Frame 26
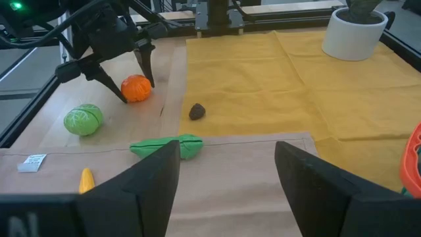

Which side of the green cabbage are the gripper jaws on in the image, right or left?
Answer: right
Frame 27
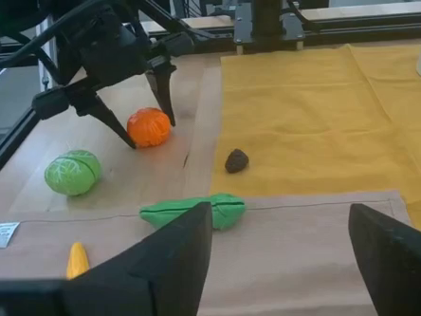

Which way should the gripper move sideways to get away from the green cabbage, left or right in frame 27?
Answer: right
